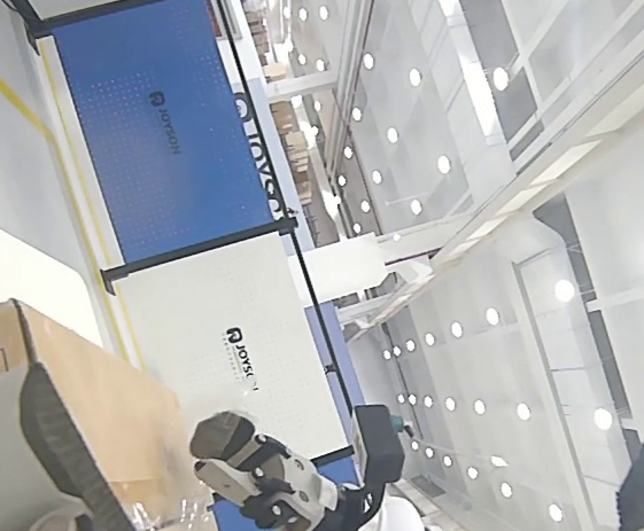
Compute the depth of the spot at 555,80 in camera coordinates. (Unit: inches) 195.5 in
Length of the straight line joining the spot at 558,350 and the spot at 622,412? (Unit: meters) 0.965 m
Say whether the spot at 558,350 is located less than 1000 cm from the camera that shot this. yes
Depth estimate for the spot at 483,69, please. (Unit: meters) 5.787 m
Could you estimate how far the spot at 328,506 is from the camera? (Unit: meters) 0.474 m
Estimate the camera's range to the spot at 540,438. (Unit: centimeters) 605.4 cm
